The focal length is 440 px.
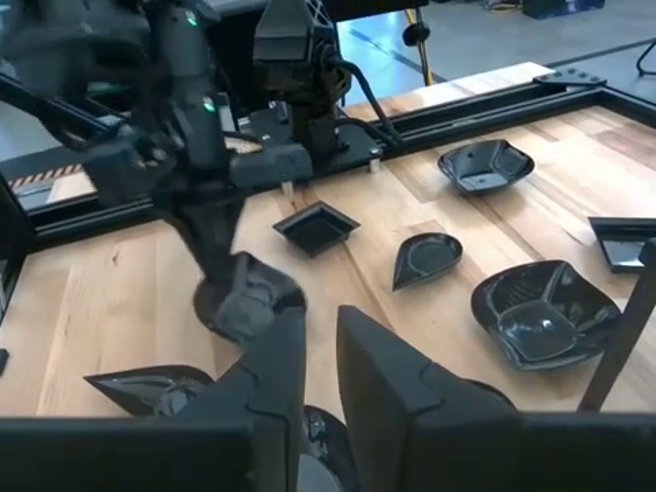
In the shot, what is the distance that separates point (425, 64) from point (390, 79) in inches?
81.97

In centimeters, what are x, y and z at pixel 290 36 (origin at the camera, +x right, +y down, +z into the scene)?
(-3.7, -20.1, 42.4)

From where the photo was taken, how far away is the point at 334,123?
0.505m

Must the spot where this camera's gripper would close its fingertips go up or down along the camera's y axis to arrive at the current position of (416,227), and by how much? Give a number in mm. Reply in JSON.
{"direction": "up", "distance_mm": 37}

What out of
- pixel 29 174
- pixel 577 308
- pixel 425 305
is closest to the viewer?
pixel 577 308

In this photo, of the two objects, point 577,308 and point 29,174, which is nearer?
point 577,308

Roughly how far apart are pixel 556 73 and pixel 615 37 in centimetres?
312.8

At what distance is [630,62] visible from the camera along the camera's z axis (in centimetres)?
276.9

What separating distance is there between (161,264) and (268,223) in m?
0.116

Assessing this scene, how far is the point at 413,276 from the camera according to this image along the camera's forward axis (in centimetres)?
37.0

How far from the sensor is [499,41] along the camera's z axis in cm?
333.7

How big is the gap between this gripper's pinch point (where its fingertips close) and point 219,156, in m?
0.194

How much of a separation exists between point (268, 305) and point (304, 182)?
0.218 m

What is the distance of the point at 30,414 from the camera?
12.52 inches

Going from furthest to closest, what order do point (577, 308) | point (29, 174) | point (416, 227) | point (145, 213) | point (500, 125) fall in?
point (29, 174) → point (500, 125) → point (145, 213) → point (416, 227) → point (577, 308)

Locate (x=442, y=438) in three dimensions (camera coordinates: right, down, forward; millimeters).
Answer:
(14, 24, 56)

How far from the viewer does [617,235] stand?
0.390m

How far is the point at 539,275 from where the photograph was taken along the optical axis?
0.341 meters

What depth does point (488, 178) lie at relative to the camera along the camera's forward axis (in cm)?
46.6

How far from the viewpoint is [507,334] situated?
0.306m

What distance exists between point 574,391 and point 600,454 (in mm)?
297

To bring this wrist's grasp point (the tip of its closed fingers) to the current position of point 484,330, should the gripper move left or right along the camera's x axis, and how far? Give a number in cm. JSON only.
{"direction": "right", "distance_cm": 11.4}

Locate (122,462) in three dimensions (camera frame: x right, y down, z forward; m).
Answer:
(-0.016, 0.017, 0.034)

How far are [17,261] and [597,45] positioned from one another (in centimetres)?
355.1

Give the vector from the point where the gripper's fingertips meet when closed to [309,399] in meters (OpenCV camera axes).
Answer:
(-0.012, 0.085, 0.191)

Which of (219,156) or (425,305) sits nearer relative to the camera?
(219,156)

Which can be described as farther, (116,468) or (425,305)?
(425,305)
